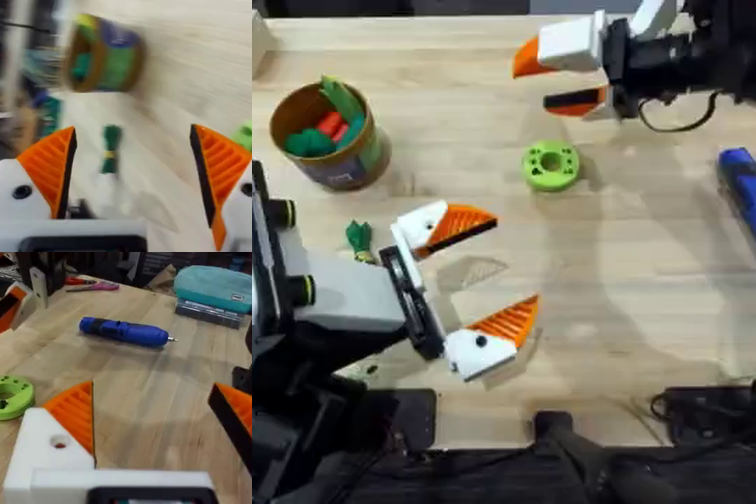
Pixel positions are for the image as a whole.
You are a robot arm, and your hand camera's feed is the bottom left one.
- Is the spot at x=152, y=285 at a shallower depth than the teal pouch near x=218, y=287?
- No
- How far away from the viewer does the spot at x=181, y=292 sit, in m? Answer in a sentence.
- From the viewpoint of this photo, the spot at x=181, y=292 is 0.792 m away.
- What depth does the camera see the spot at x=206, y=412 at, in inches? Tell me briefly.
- The spot at x=206, y=412 sits 18.0 in from the camera.
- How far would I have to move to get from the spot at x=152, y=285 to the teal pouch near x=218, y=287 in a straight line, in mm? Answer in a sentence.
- Measured point to point, the spot at x=152, y=285 and the teal pouch near x=218, y=287 are 864 mm apart.
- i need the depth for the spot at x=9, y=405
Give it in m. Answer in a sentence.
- The camera sees the spot at x=9, y=405 at a depth of 0.348 m.
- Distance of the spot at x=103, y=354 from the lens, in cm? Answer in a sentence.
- The distance from the camera to the spot at x=103, y=354 is 54.6 cm.
